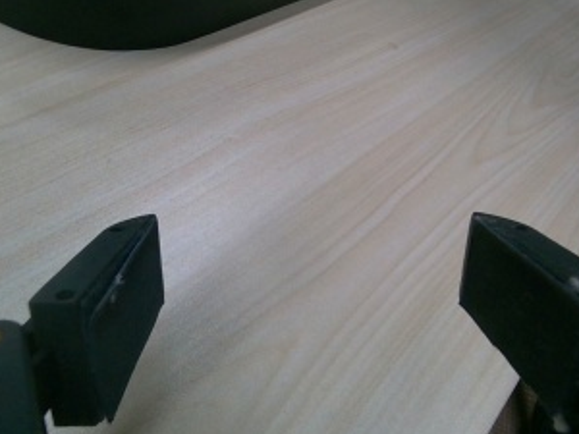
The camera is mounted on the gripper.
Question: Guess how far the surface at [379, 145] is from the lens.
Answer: ~20.0cm

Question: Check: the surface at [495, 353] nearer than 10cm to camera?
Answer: No

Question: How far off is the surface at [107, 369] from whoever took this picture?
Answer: ~6.7cm

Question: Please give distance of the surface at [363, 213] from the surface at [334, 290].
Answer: ~3.9cm

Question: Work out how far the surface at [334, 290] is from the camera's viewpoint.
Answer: ~15.7cm

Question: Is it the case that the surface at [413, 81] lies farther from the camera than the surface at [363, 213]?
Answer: Yes

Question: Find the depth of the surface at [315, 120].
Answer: ~19.4cm

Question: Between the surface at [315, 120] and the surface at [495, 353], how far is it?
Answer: ~12.3cm

